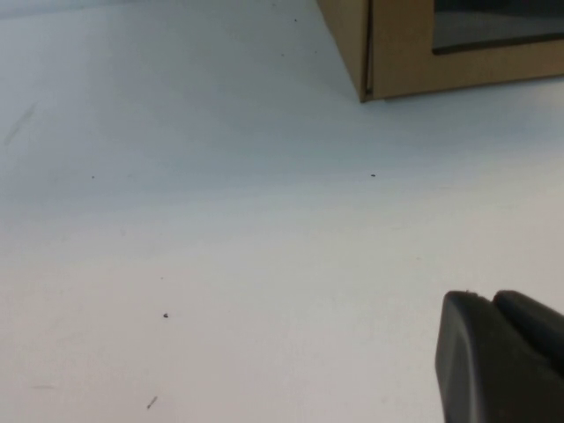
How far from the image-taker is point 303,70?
49.9 cm

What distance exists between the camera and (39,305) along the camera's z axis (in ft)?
0.985

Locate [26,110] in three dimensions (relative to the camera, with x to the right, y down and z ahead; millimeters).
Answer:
(-222, -97, 481)

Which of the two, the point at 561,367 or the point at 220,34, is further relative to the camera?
the point at 220,34

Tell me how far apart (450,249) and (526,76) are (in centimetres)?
20.7

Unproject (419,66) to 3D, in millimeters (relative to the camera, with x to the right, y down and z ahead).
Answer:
(111, -118, 417)

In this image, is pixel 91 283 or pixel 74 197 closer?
pixel 91 283

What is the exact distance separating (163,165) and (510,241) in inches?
9.50

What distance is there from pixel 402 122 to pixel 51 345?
0.952 ft

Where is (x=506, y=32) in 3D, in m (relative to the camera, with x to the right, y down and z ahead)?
(0.178, -0.144, 0.416)

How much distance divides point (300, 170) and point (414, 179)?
79 millimetres

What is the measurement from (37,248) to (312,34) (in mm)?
360

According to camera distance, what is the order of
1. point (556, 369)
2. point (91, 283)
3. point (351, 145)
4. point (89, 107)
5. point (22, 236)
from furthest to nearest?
point (89, 107)
point (351, 145)
point (22, 236)
point (91, 283)
point (556, 369)

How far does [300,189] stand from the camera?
14.25 inches

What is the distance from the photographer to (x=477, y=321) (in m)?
0.097

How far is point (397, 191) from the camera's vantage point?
351 mm

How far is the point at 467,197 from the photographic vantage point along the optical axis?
341 mm

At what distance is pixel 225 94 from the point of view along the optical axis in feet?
1.556

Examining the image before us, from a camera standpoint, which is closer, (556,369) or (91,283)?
(556,369)

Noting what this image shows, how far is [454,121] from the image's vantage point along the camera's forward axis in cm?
41.1

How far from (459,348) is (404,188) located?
264 mm

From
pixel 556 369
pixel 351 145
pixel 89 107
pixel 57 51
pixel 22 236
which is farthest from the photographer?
pixel 57 51

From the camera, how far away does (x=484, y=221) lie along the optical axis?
1.060 feet
